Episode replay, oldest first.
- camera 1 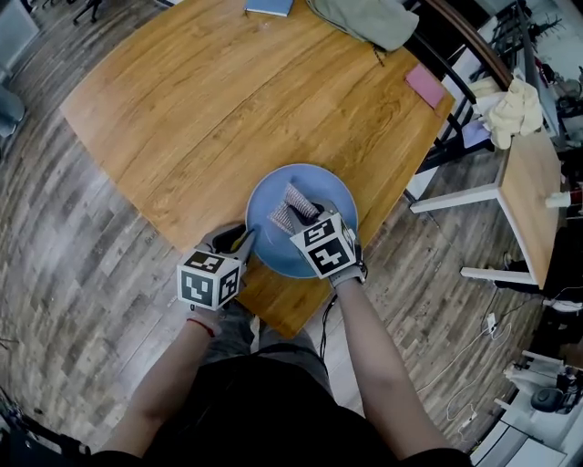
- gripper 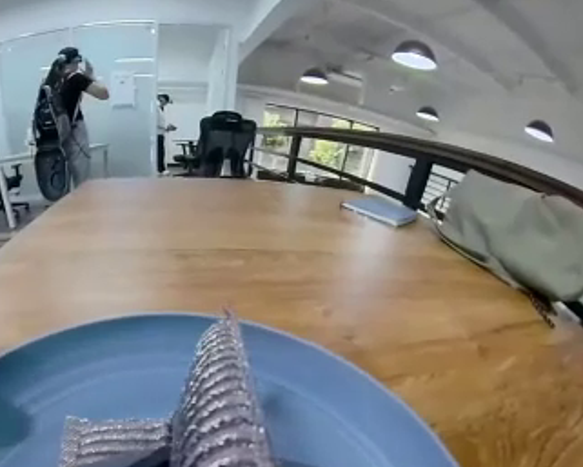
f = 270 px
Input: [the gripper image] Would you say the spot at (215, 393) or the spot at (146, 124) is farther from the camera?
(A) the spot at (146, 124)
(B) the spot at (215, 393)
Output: (A) the spot at (146, 124)
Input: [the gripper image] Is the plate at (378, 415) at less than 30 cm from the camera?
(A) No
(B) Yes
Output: (B) Yes
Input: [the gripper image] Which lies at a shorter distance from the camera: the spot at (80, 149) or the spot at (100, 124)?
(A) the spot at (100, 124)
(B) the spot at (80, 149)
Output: (B) the spot at (80, 149)
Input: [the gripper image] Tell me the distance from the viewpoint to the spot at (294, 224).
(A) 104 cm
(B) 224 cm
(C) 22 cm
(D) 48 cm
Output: (D) 48 cm
